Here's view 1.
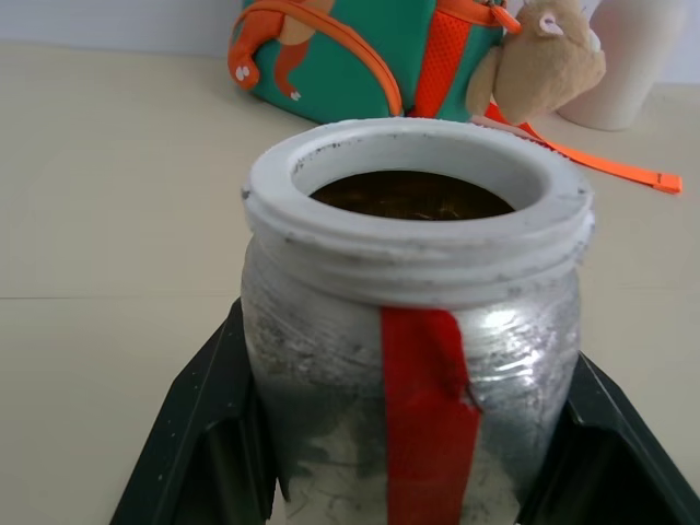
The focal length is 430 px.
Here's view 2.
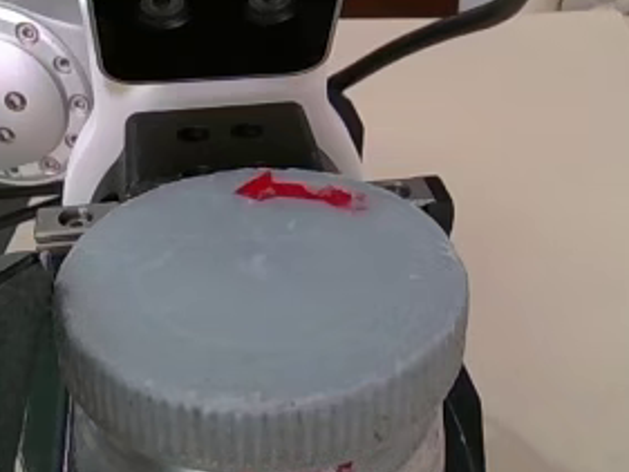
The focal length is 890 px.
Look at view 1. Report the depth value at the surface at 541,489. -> 6.3 cm
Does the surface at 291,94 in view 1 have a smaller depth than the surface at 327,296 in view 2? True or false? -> false
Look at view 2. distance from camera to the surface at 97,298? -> 9.4 cm
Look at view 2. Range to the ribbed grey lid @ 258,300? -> 9.4 cm
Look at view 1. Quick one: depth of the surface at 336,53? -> 33.1 cm
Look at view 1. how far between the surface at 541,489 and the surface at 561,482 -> 0.3 cm
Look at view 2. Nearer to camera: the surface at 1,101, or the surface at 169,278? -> the surface at 169,278
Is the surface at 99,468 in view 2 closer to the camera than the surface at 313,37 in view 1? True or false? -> true
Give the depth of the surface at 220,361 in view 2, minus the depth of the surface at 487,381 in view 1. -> 3.1 cm
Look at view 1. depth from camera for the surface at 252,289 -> 6.0 cm
